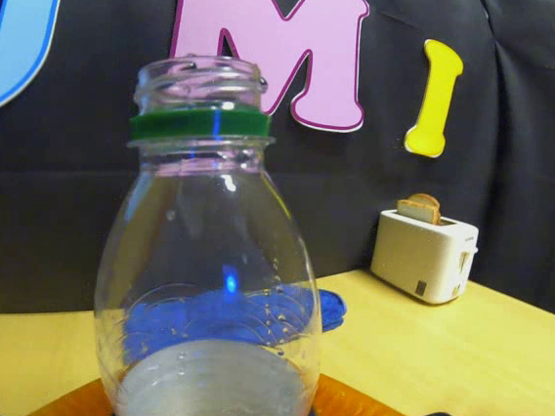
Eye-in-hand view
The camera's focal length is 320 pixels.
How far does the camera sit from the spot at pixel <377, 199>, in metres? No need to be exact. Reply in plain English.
The z-distance from the camera to the spot at pixel <377, 199> is 0.61 m.
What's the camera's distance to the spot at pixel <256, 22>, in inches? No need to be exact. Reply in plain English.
The distance between the lens and the spot at pixel <256, 22> is 14 in.
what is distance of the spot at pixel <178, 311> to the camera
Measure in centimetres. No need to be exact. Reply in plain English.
The distance from the camera to the spot at pixel <178, 311> is 7 cm.
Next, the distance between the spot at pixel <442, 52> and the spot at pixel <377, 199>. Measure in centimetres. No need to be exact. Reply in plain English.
Measured point to point, the spot at pixel <442, 52> and the spot at pixel <377, 199> are 39 cm apart.
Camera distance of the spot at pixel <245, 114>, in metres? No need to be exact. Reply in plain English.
The depth of the spot at pixel <245, 114> is 0.08 m.
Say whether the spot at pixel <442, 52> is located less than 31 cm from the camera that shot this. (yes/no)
no
